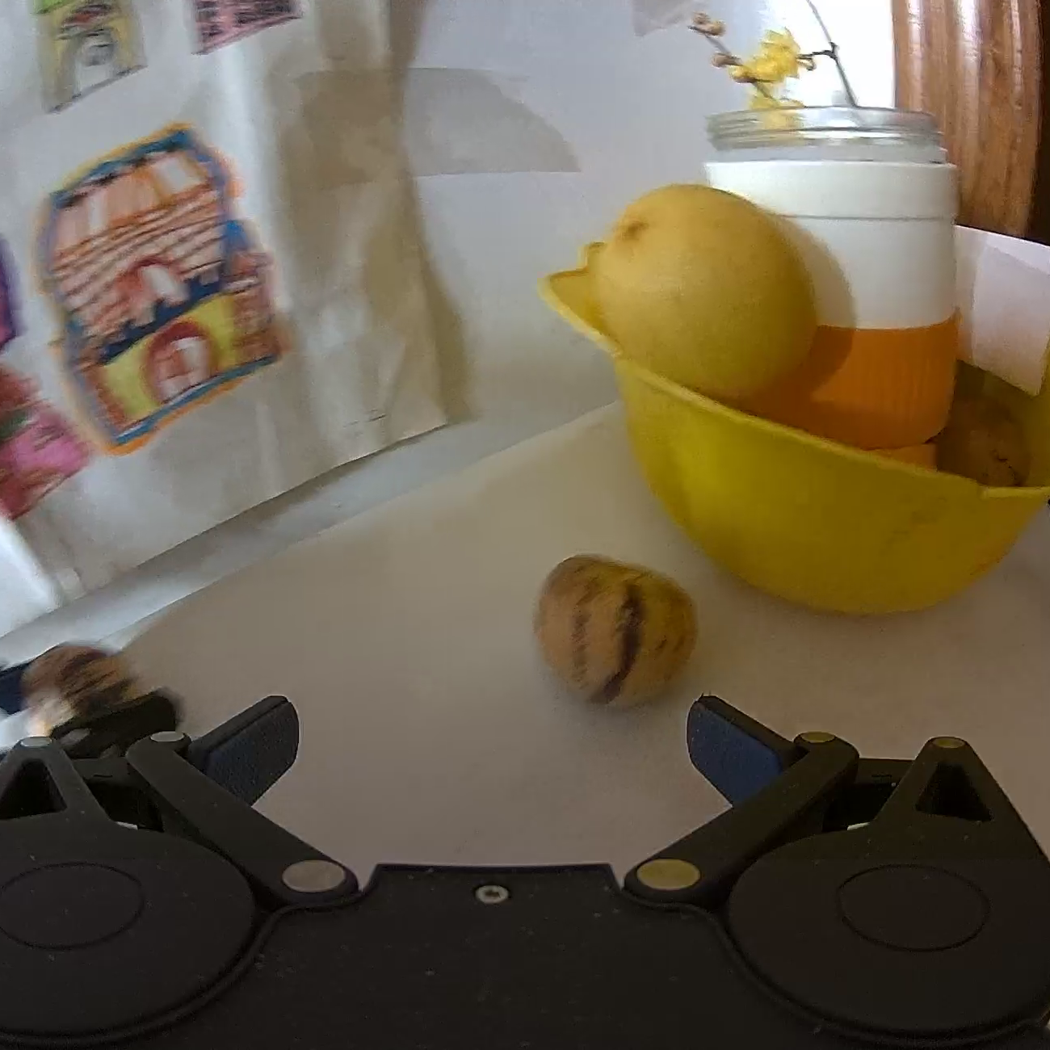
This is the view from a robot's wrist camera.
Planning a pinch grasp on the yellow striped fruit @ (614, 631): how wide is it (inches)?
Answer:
Around 1.9 inches.
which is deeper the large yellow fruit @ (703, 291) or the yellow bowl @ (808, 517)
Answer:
The yellow bowl.
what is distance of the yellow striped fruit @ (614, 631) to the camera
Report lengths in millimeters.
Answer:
Around 163 millimeters.
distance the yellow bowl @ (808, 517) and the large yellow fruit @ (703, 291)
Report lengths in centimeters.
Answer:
Around 6.8 centimeters.
